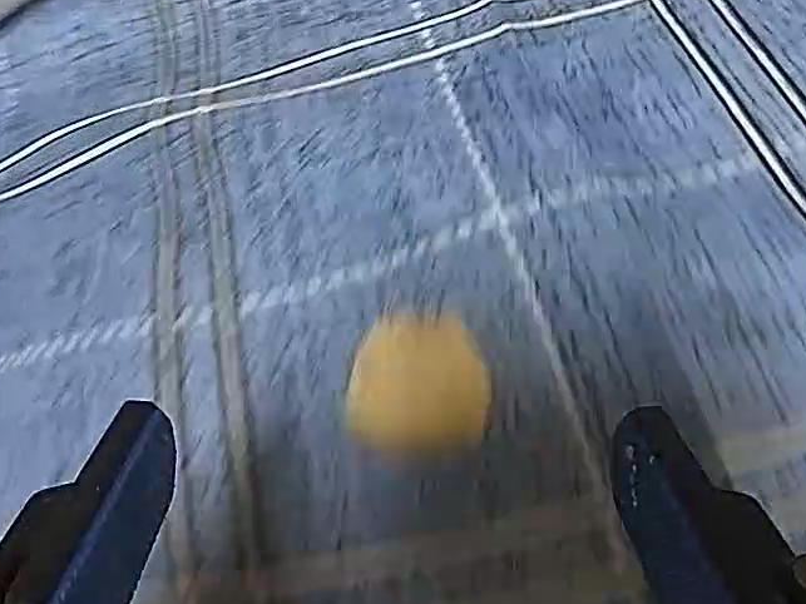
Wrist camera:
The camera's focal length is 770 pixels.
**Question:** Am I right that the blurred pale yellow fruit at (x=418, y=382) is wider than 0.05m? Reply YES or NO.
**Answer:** NO

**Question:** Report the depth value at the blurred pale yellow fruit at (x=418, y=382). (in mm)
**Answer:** 142mm

